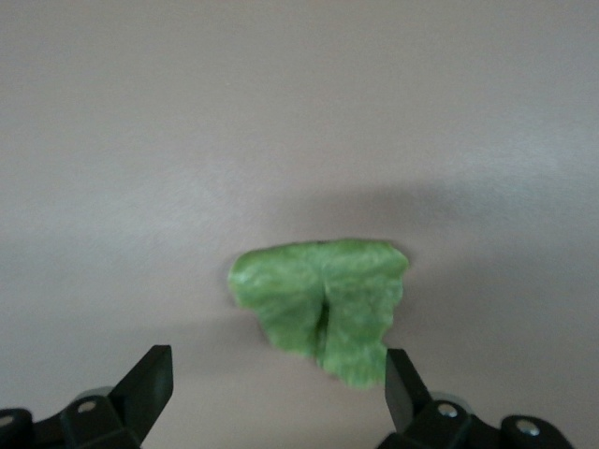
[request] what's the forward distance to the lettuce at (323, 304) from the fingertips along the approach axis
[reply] Something like 0.088 m.
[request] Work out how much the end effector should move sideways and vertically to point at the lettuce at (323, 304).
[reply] Move 0.025 m to the right and 0.002 m up.
